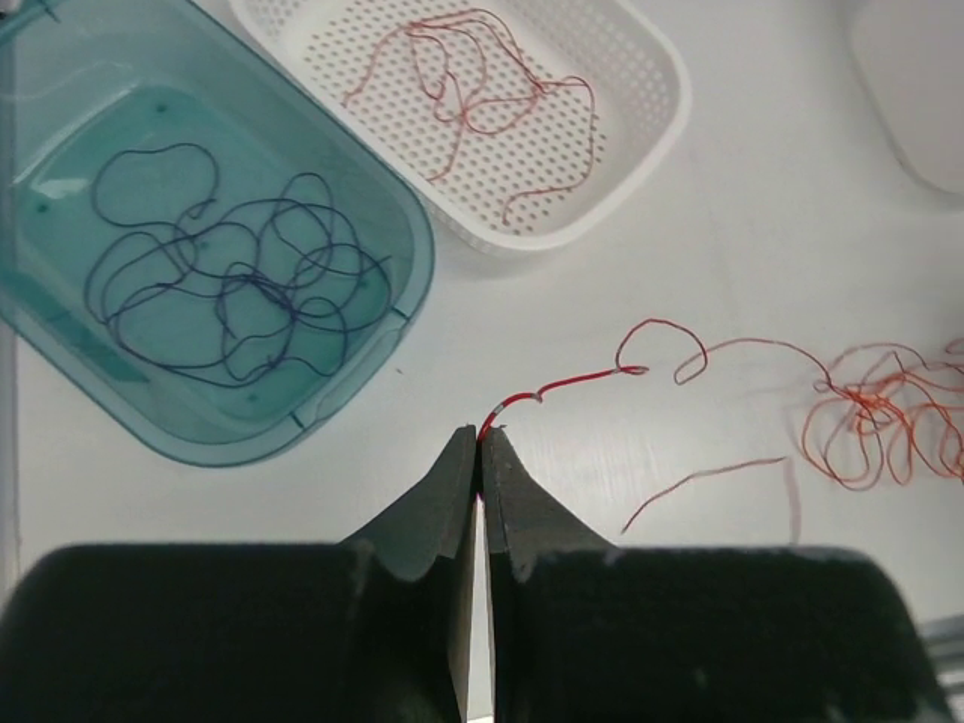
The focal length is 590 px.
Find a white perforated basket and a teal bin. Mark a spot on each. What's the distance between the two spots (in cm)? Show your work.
White perforated basket: pixel (333, 45), depth: about 53.0 cm
Teal bin: pixel (216, 259), depth: about 48.2 cm
Difference in the image plane: about 21.9 cm
Depth difference = 53.0 - 48.2 = 4.8 cm
Straight-line distance = sqrt(difference in the image plane^2 + depth difference^2) = sqrt(21.9^2 + 4.8^2) = 22.4 cm
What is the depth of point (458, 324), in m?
0.497
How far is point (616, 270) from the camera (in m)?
0.522
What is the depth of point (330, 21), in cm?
53.4
